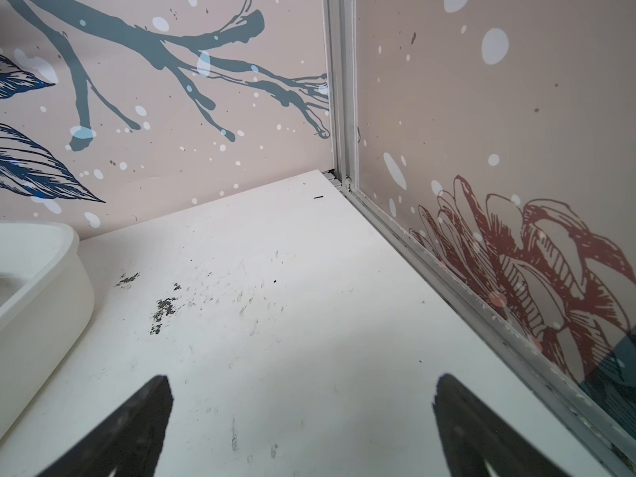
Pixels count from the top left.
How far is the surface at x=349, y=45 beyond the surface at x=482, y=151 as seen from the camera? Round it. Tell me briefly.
The surface at x=349, y=45 is farther by 0.15 metres.

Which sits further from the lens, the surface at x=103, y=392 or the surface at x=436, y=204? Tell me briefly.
It's the surface at x=436, y=204.

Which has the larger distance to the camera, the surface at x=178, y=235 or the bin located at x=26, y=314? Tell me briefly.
The surface at x=178, y=235, I'd say.

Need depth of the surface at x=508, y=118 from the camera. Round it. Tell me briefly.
It's about 0.22 metres away.

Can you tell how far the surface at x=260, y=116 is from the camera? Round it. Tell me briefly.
Maybe 0.45 metres.

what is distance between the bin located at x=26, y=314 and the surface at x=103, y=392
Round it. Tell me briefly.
Roughly 0.09 metres.

